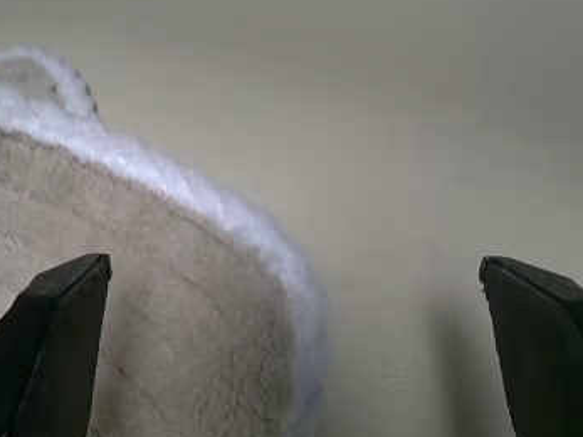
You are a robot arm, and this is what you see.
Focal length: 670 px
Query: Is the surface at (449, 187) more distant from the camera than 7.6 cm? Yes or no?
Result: Yes
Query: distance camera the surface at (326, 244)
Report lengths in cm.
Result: About 18.6 cm
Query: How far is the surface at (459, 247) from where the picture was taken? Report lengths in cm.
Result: About 18.1 cm
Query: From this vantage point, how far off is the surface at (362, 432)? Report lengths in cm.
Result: About 16.1 cm
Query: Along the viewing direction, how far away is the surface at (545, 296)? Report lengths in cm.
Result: About 10.4 cm
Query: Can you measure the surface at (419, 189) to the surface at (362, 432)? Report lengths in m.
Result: About 0.070 m
